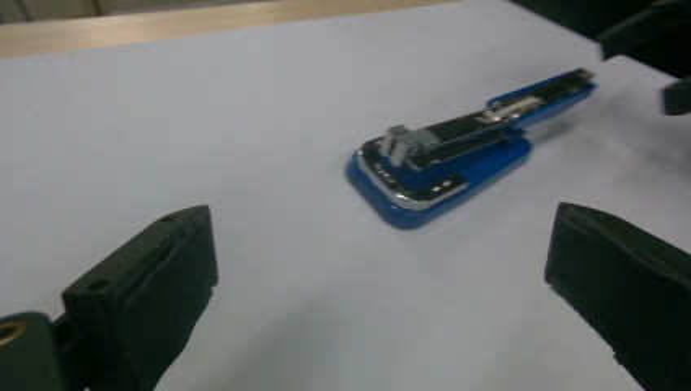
- How far does the spot at pixel (274, 142) lie from the point of view of this shot, in centimetres?
- 21.4 centimeters
- The spot at pixel (79, 77) is how far from the camera, in centimetres?
- 22.1 centimeters
- Need to know the nearer one: the spot at pixel (201, 183) or the spot at pixel (589, 181).
- the spot at pixel (201, 183)
